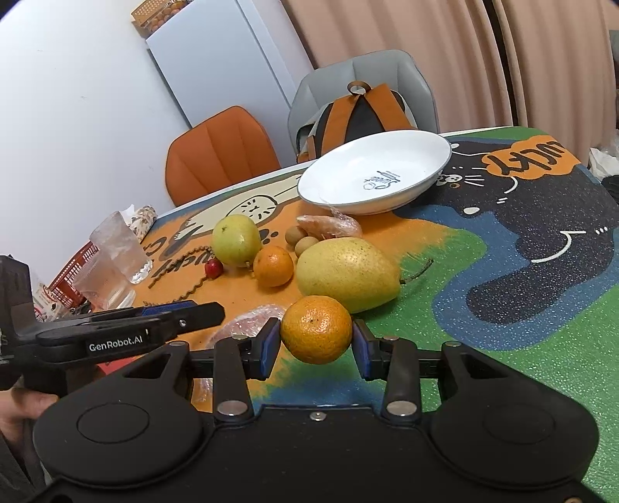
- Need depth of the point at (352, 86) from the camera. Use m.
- It's about 0.690m away.
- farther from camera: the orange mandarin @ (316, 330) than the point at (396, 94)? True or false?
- false
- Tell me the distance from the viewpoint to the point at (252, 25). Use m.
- Roughly 0.812m from the viewpoint.
